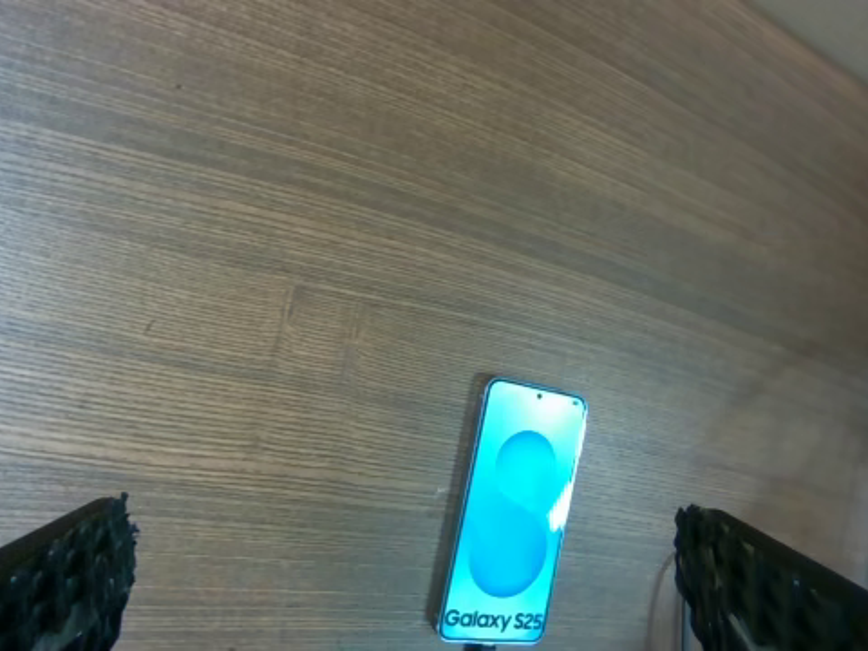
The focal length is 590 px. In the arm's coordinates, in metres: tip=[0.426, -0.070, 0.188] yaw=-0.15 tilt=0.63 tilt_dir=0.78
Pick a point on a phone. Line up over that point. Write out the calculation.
Phone: at (530, 425)
Spot straight below the gripper: (245, 409)
Error right in the picture ≈ 0.159 m
Error up in the picture ≈ -0.014 m
Picture right, in the arm's axes = (cos(yaw), sin(yaw)) = (cos(-0.15), sin(-0.15)) = (0.989, -0.149)
Picture up, in the arm's axes = (-sin(yaw), cos(yaw)) = (0.149, 0.989)
Move = error right · picture right + error up · picture up = 0.159 · (0.989, -0.149) + (-0.014) · (0.149, 0.989) = (0.155, -0.038) m
New position = tip + move = (0.426, -0.070) + (0.155, -0.038) = (0.581, -0.108) m
Distance to move = √(0.155² + (-0.038)²) = 0.160 m
Lined up before moving (within 0.02 m)? 0.160 ≥ 0.02, so no
